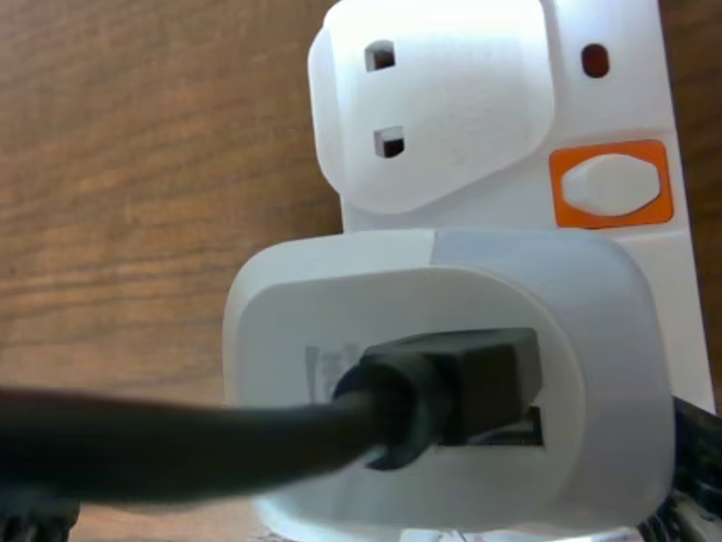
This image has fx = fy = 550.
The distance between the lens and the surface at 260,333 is 0.09 meters.
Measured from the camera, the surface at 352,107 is 0.11 meters away.
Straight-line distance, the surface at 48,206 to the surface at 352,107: 0.12 meters.
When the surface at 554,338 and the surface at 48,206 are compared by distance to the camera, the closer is the surface at 554,338.
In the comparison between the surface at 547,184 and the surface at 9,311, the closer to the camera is the surface at 547,184.
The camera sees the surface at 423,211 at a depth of 0.11 meters.
